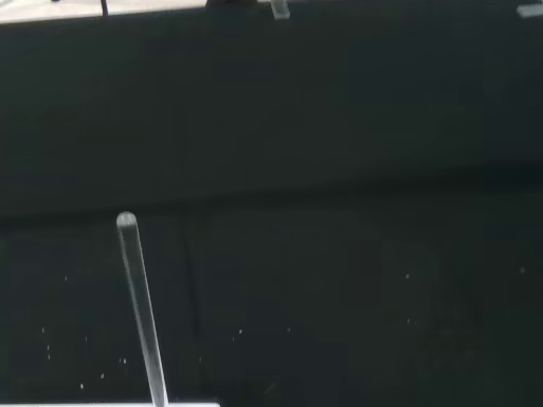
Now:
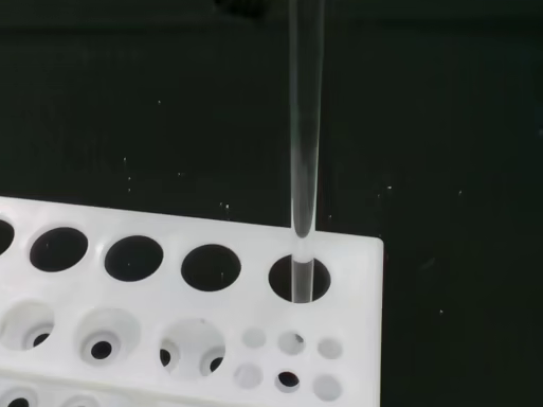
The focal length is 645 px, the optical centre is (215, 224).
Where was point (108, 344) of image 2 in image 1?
out of view
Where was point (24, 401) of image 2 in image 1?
out of view
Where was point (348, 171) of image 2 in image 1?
[211, 319]
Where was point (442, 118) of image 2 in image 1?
[275, 269]
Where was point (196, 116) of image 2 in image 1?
[95, 285]
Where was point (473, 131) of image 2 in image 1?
[296, 278]
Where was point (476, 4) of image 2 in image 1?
[296, 170]
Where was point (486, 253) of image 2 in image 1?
[307, 375]
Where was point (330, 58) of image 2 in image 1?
[193, 225]
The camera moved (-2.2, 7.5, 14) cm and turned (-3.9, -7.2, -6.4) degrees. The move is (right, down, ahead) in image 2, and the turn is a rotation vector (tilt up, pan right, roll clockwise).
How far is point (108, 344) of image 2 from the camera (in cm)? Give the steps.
Same point in image 1: out of view, so can't triangulate
Depth by eye ≈ 30.8 cm
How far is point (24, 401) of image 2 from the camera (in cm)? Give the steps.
Same point in image 1: out of view, so can't triangulate
Depth by eye ≈ 29.4 cm
